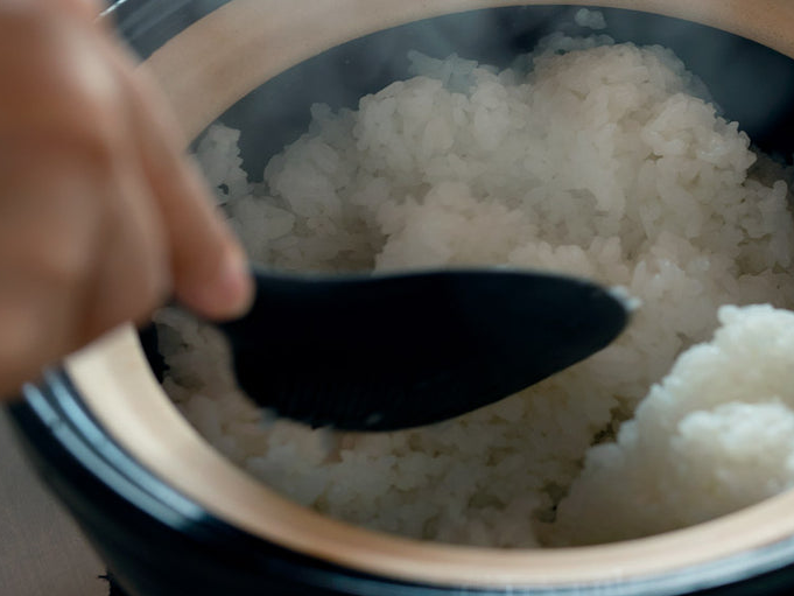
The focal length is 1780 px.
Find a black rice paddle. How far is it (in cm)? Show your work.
Location: (410, 341)
Opposite edges: (233, 360), (626, 322)
Apparent size = √((626 - 233)² + (360 - 322)²) = 395 px
Physical size ≈ 8.6 cm
Depth = focal length × physical size / apparent size = 1780 × 8.6 / 395 = 38.8 cm
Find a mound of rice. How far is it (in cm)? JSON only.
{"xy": [581, 210], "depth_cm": 48.5}
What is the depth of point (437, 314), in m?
0.387
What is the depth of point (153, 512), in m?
0.336
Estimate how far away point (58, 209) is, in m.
0.287
